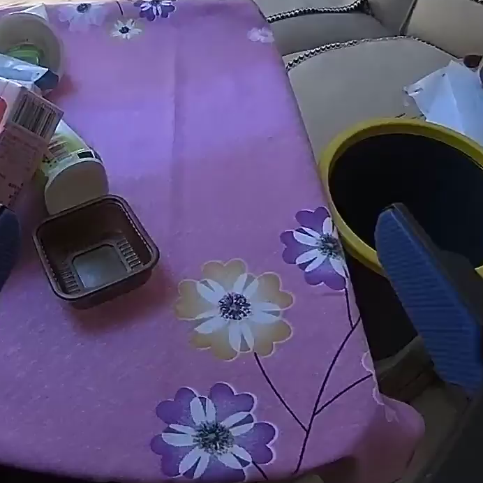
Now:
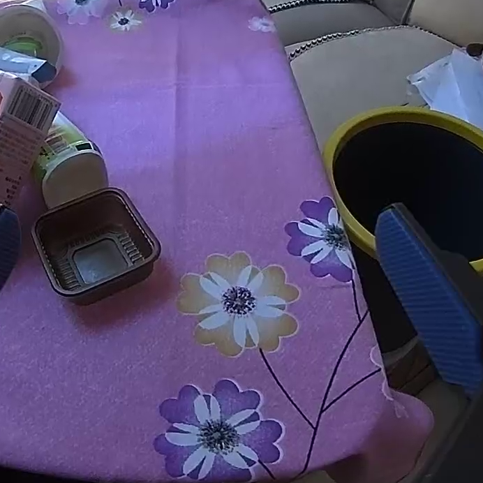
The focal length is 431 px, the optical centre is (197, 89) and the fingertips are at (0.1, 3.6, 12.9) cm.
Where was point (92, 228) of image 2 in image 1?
[92, 234]
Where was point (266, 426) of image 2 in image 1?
[260, 428]
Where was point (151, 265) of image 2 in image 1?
[149, 271]
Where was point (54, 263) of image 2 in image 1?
[55, 268]
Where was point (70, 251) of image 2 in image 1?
[70, 256]
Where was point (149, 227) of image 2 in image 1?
[148, 234]
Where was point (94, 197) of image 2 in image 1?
[95, 204]
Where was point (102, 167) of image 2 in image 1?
[103, 175]
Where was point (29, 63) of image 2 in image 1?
[32, 70]
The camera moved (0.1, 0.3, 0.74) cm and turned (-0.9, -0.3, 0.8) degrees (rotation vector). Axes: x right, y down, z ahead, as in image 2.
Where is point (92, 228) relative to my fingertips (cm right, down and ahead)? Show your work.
Same point in image 1: (92, 234)
Lens distortion: too large to triangulate
Estimated depth ≈ 27.4 cm
Right of the camera ≈ -7.1 cm
Down from the camera ≈ 9.4 cm
From the fingertips = (right, down, depth) − fingertips = (-7.1, 9.4, 27.4) − (0.1, 3.6, 12.9) = (-7.2, 5.8, 14.5) cm
Between the fingers? no
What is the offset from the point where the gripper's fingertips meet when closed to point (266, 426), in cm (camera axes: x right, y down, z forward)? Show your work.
Same point in image 1: (260, 428)
Lens distortion: too large to triangulate
Estimated depth ≈ 17.0 cm
Right of the camera ≈ 3.6 cm
Down from the camera ≈ 17.5 cm
From the fingertips = (right, down, depth) − fingertips = (3.6, 17.5, 17.0) − (0.1, 3.6, 12.9) = (3.5, 13.9, 4.1) cm
Between the fingers? no
